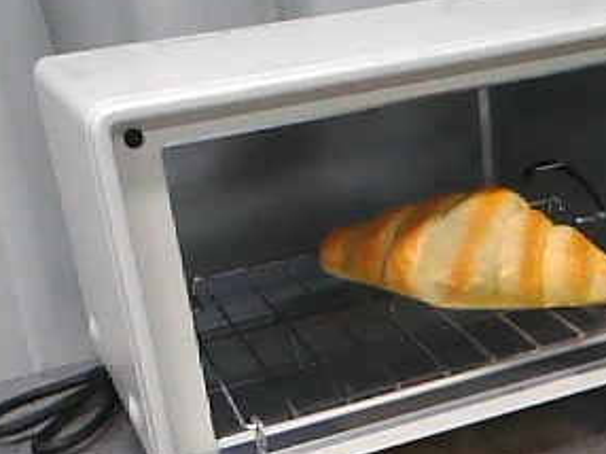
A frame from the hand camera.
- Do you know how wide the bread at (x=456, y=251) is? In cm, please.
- 5.7 cm
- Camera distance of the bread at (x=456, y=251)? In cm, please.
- 48.1 cm
